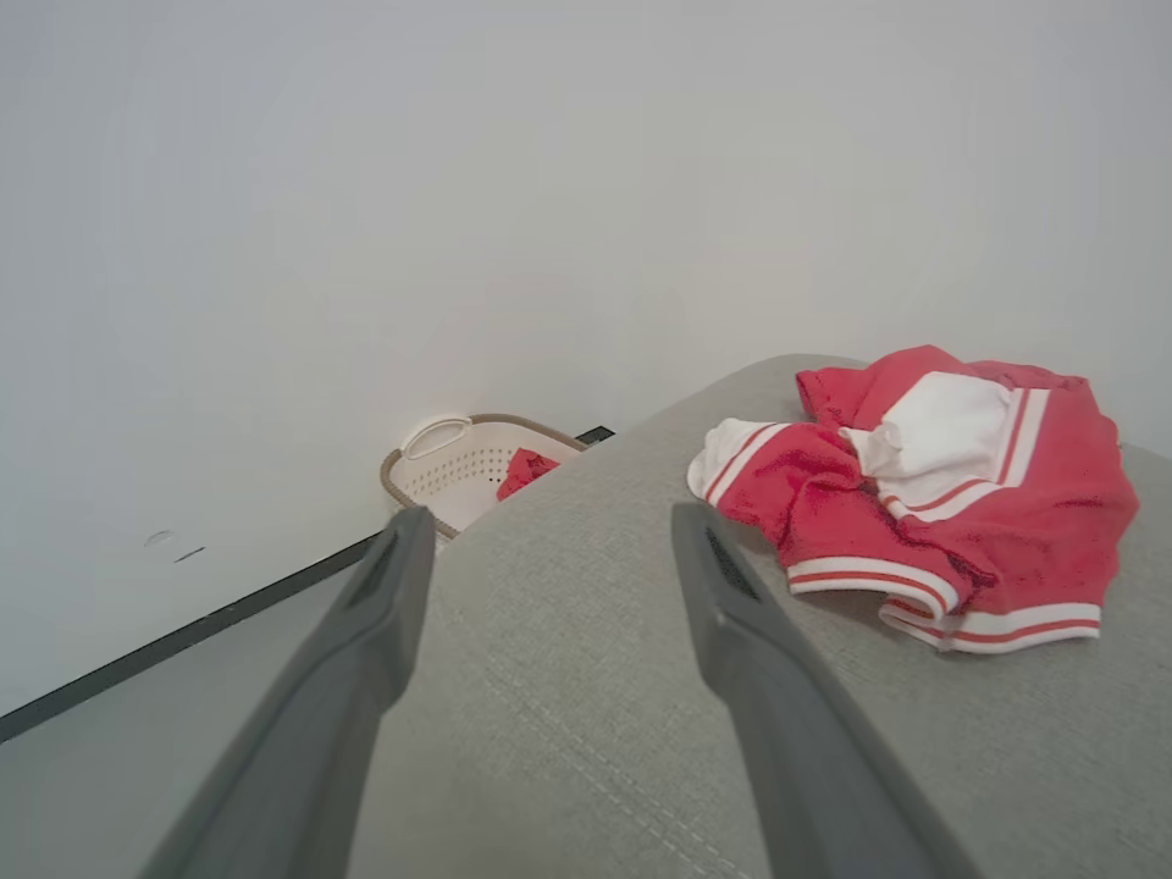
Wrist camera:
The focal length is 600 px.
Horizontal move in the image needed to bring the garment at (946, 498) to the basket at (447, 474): left.
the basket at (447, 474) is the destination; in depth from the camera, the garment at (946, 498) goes farther
